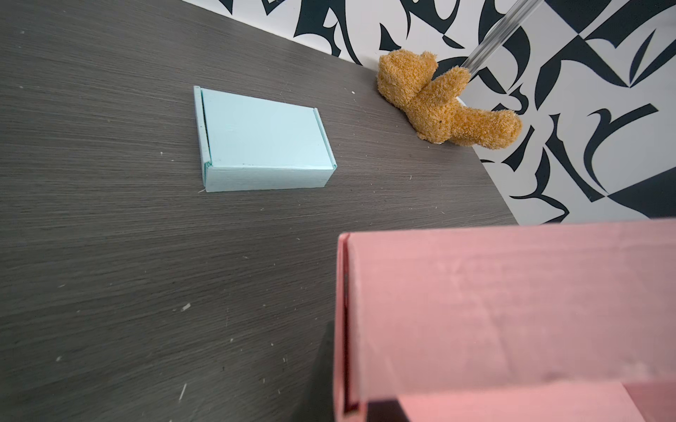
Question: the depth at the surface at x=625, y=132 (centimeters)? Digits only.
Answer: 48.7

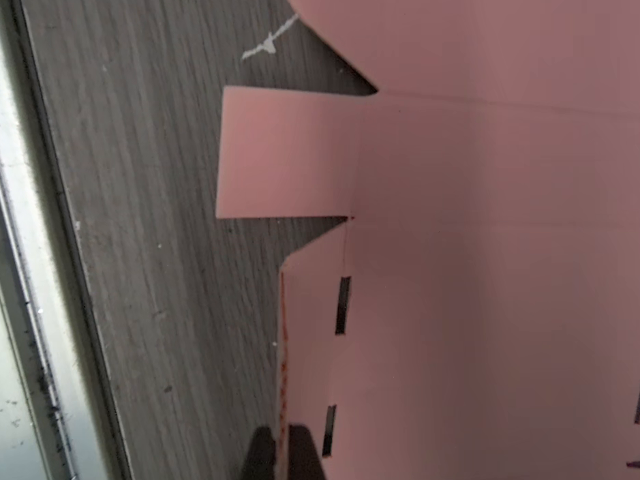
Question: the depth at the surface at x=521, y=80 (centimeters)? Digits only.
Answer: 16.6

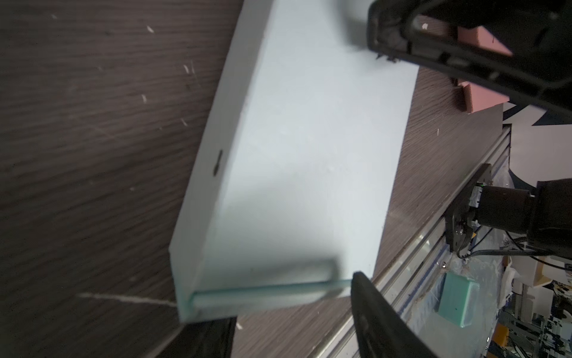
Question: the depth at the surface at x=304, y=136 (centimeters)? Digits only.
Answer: 7.9

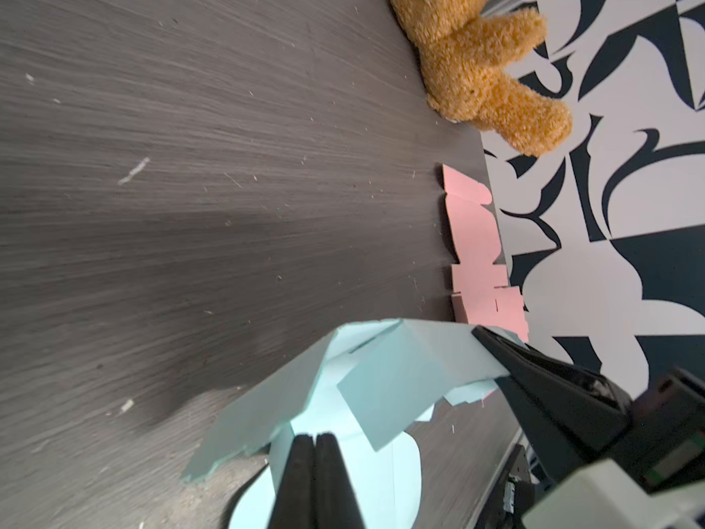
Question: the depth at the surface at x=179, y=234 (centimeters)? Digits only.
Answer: 19.1

